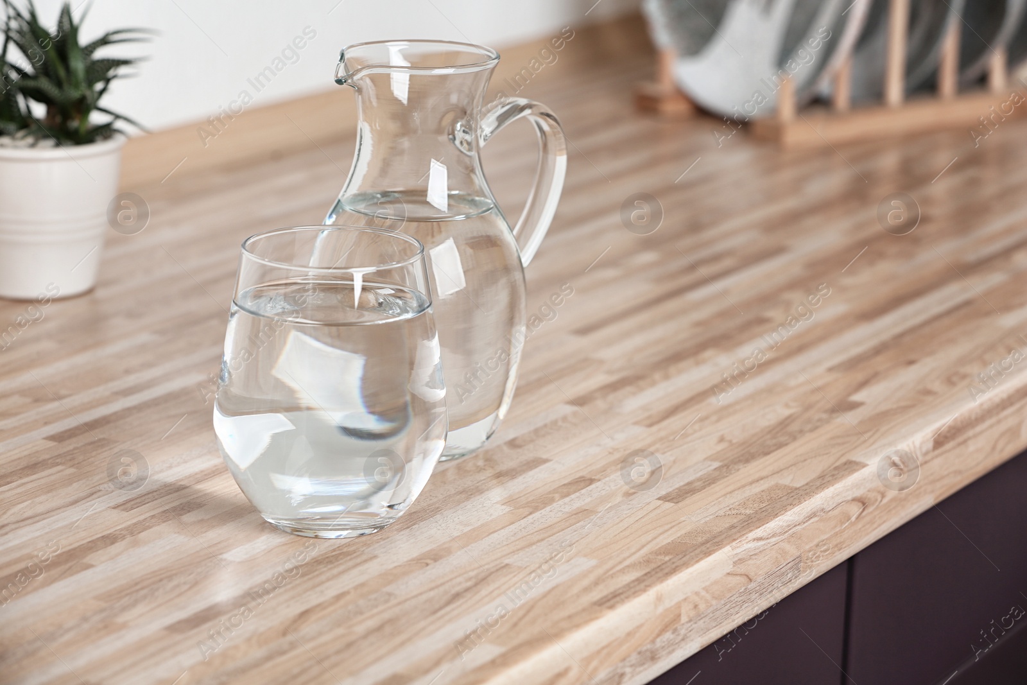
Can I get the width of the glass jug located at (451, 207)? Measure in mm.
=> I'd put it at 108 mm.
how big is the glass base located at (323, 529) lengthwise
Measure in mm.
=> It's 55 mm long.
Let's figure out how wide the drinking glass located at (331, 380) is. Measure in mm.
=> 90 mm wide.
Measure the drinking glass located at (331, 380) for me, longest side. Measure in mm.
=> 127 mm.
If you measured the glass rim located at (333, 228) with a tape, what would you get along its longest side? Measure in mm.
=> It comes to about 75 mm.
